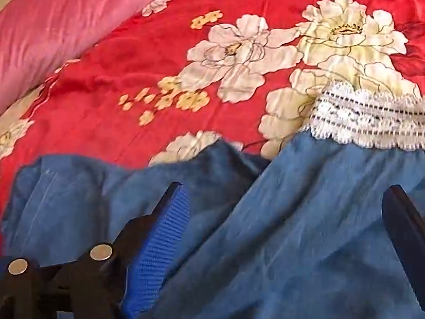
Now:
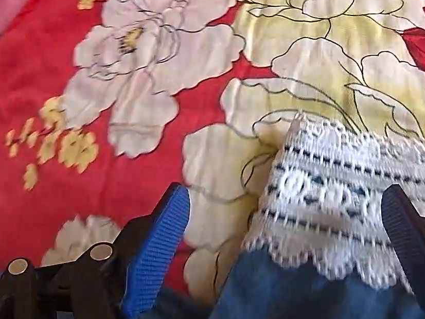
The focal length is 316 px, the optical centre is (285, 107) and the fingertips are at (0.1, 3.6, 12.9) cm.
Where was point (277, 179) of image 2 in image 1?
[317, 104]
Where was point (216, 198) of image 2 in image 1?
[283, 118]
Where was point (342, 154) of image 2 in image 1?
[349, 96]
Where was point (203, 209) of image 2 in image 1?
[276, 123]
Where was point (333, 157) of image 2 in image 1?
[345, 96]
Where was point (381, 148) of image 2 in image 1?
[369, 96]
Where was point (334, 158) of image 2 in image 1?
[345, 97]
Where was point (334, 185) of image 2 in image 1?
[345, 109]
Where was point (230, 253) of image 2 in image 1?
[290, 136]
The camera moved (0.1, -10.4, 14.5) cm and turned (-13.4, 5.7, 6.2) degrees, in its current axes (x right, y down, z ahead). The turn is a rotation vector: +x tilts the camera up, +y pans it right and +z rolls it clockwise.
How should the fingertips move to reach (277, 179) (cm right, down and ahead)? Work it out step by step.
Match in image 1: (317, 104)
Lens distortion: small
Without the rotation = (317, 104) rotated by (13.4, -5.7, -6.2) degrees = (281, 27)
Disparity in y = 27 - 179 = -152 px
Pixels from centre = 27 - 107 = -80 px
Depth = (focal length × move down - pixels from centre × move ahead) / disparity = (316 × (-10.4) - (-80) × 14.5) / (-152) = (-3286.4 - (-1160)) / (-152) = -2126.4 / (-152) = 14.0 cm
Right of the camera = (x - centre x) × depth / focal length = (277 - 285) × 14.0 / 316 = -0.4 cm
Down from the camera = (y - centre y) × depth / focal length = (179 - 107) × 14.0 / 316 = 3.2 cm
From the fingertips = (right, down, depth) - fingertips = (-0.4, 3.2, 14.0) - (0.1, 3.6, 12.9) = (-0.5, -0.4, 1.1) cm
Between the fingers? maybe
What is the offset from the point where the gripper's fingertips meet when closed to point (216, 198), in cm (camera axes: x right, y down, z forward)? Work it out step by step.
Match in image 1: (283, 118)
Lens distortion: small
Without the rotation = (283, 118) rotated by (13.4, -5.7, -6.2) degrees = (248, 45)
Disparity in y = 45 - 198 = -153 px
Pixels from centre = 45 - 107 = -62 px
Depth = (focal length × move down - pixels from centre × move ahead) / disparity = (316 × (-10.4) - (-62) × 14.5) / (-153) = (-3286.4 - (-899)) / (-153) = -2387.4 / (-153) = 15.6 cm
Right of the camera ≈ -3.5 cm
Down from the camera ≈ 4.7 cm
From the fingertips = (right, down, depth) - fingertips = (-3.5, 4.7, 15.6) - (0.1, 3.6, 12.9) = (-3.6, 1.1, 2.7) cm
Between the fingers? no
